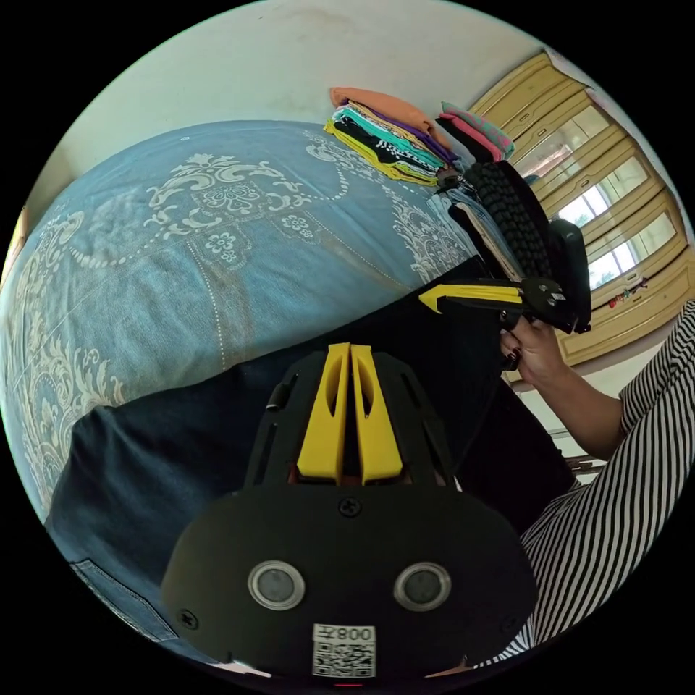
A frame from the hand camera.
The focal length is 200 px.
Operator: From this vantage point, how far off is the point at column 386, row 297? Roughly is fine. Say it as you would aloud.
Robot: fourteen inches
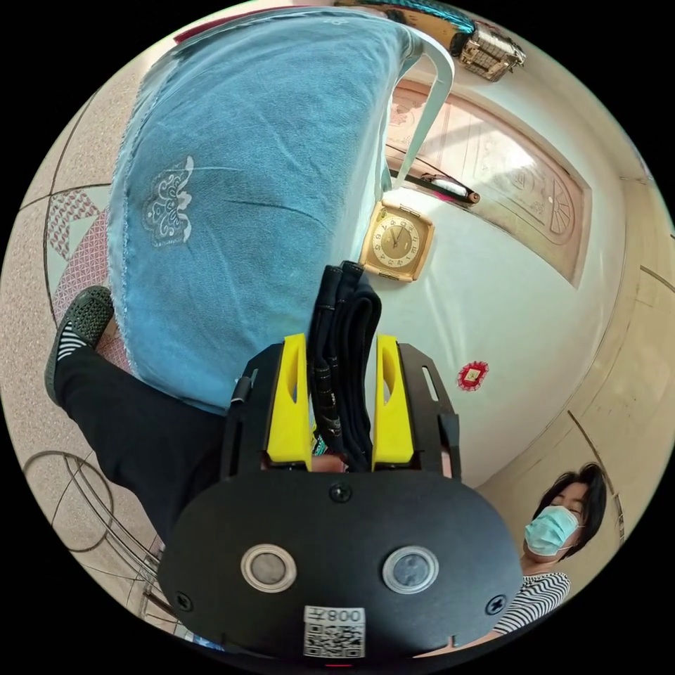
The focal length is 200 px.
Operator: From this vantage point, how far off is the point at column 475, row 280? Roughly is fine. Say it as you would aloud.
Robot: fifty-four inches
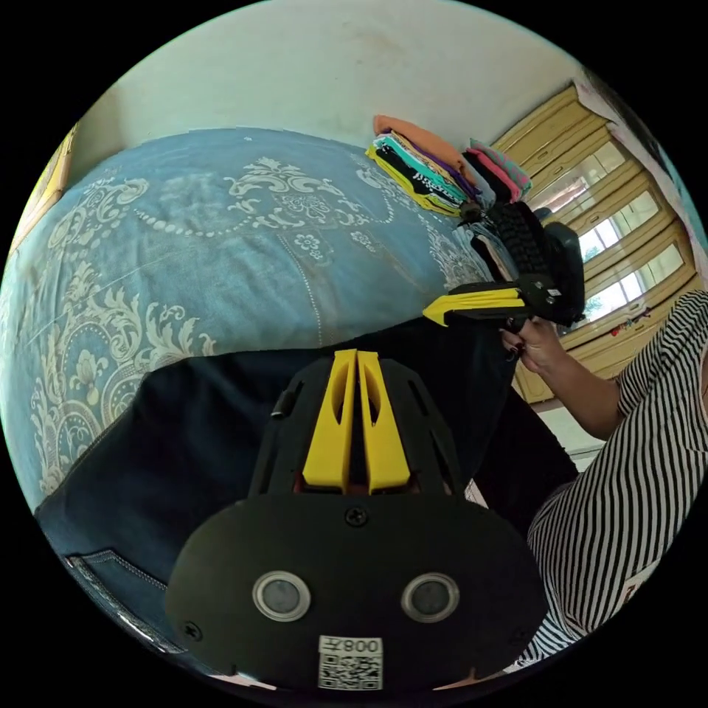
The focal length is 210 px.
Operator: From this vantage point, how far off is the point at column 507, row 233? Roughly is fine. Say it as you would aloud.
Robot: twenty-four inches
